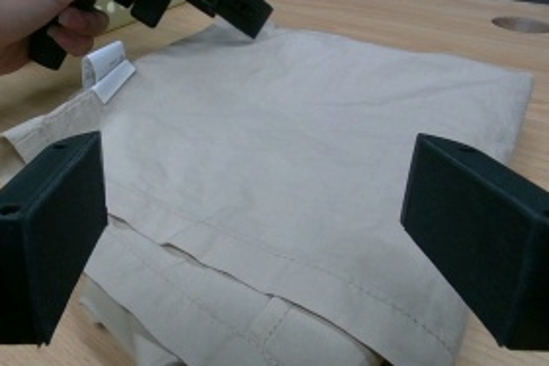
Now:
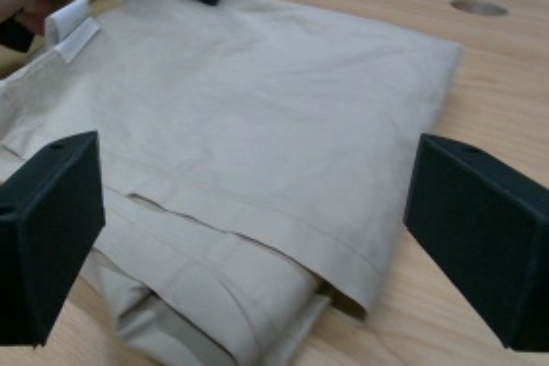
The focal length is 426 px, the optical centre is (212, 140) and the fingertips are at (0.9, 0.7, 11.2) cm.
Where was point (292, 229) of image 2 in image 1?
[342, 294]
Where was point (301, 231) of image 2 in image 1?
[353, 297]
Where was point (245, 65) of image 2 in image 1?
[288, 99]
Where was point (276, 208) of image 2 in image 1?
[323, 267]
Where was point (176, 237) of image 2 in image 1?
[216, 301]
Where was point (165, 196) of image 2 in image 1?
[201, 248]
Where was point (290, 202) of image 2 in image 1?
[338, 260]
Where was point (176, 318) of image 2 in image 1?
out of view
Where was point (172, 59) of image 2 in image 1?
[212, 94]
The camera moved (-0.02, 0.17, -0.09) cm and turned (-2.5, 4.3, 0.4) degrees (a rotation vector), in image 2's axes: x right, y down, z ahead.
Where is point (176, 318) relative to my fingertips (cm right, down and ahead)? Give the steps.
Match in image 1: out of view, so can't triangulate
Depth ≈ 11.7 cm
Right of the camera = (x − centre x) × depth / focal length = (176 − 212) × 11.7 / 426 = -1.0 cm
Down from the camera = (y − centre y) × depth / focal length = (318 − 140) × 11.7 / 426 = 4.9 cm
From the fingertips = (right, down, depth) − fingertips = (-1.0, 4.9, 11.7) − (0.9, 0.7, 11.2) = (-1.9, 4.2, 0.5) cm
Between the fingers? no
